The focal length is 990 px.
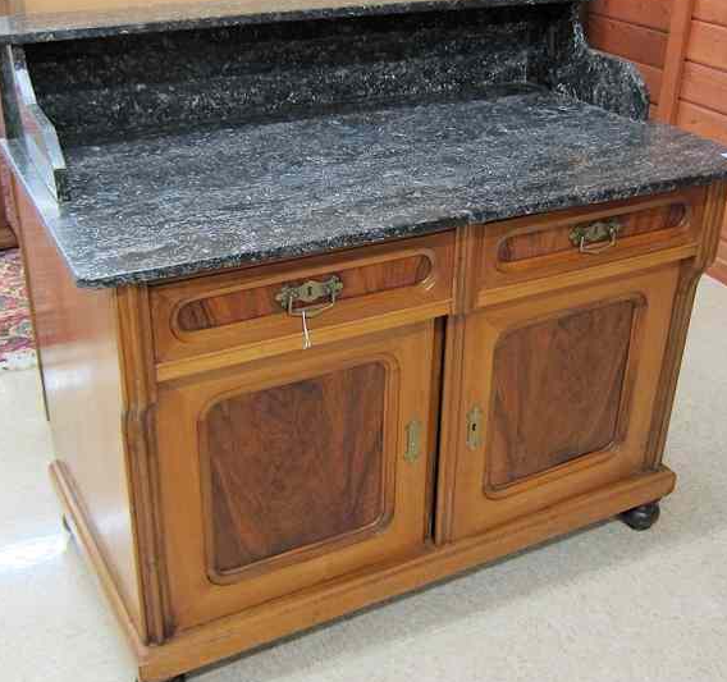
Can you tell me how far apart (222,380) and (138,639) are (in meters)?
0.47

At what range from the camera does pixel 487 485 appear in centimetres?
182

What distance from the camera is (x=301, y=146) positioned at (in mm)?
1731

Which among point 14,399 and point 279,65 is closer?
point 279,65

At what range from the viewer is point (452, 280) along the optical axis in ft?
5.03

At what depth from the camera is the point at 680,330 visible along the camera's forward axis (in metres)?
1.88

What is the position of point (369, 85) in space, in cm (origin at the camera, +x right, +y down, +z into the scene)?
(1, -51, 197)

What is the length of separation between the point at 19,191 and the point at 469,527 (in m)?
1.01

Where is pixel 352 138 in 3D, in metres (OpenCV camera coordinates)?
(-0.02, -0.36, 1.77)

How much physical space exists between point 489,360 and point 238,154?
21.8 inches

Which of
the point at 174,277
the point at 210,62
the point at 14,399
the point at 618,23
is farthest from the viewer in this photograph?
the point at 618,23

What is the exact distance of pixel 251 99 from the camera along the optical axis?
1878 millimetres

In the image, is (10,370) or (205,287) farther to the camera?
(10,370)

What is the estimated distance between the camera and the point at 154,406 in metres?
1.40

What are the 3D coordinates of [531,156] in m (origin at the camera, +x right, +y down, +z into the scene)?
(0.29, -0.31, 1.68)

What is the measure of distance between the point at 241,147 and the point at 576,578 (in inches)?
40.9

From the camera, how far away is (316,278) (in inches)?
56.0

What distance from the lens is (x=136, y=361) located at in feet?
4.36

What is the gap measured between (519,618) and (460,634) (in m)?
0.12

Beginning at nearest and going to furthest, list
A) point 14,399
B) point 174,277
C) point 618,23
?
point 174,277 → point 14,399 → point 618,23

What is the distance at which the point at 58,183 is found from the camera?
57.0 inches

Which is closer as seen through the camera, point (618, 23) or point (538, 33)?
point (538, 33)

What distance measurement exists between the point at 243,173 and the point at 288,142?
17 cm
